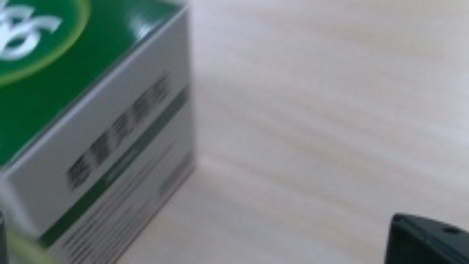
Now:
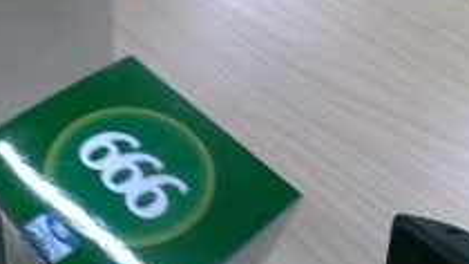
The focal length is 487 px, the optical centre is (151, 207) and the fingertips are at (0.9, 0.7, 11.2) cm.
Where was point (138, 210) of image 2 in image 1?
[7, 53]
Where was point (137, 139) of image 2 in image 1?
out of view
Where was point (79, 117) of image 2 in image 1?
out of view
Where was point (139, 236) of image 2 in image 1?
[8, 73]
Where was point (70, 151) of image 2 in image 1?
out of view
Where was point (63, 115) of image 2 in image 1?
out of view
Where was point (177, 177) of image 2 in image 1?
[49, 16]
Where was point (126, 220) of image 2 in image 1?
out of view
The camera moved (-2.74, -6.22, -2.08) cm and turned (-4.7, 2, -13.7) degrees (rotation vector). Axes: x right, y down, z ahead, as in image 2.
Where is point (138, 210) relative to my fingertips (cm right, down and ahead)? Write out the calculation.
Same point in image 1: (7, 53)
Lens distortion: small
With the camera's turn undone = (7, 53) rotated by (4.7, -2, 13.7) degrees = (31, -27)
Shift in y = -27 - 210 = -237 px
Pixels from centre = -27 - 207 = -234 px
Depth = (focal length * move down - pixels from centre * move ahead) / shift = (487 * (-6.22) - (-234) * (-2.08)) / (-237) = (-3029.14 - 486.72) / (-237) = -3515.86 / (-237) = 14.8 cm
Right of the camera = (x - centre x) * depth / focal length = (138 - 151) * 14.8 / 487 = -0.4 cm
Down from the camera = (y - centre y) * depth / focal length = (210 - 207) * 14.8 / 487 = 0.1 cm
From the fingertips = (right, down, depth) - fingertips = (-0.4, 0.1, 14.8) - (0.9, 0.7, 11.2) = (-1.3, -0.6, 3.6) cm
Between the fingers? no
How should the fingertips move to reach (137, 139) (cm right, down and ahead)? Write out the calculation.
Same point in image 1: out of view, so can't triangulate
Estimated depth ≈ 16.2 cm
Right of the camera = (x - centre x) * depth / focal length = (137 - 151) * 16.2 / 487 = -0.5 cm
Down from the camera = (y - centre y) * depth / focal length = (139 - 207) * 16.2 / 487 = -2.3 cm
From the fingertips = (right, down, depth) - fingertips = (-0.5, -2.3, 16.2) - (0.9, 0.7, 11.2) = (-1.4, -3.0, 5.0) cm
Between the fingers? no
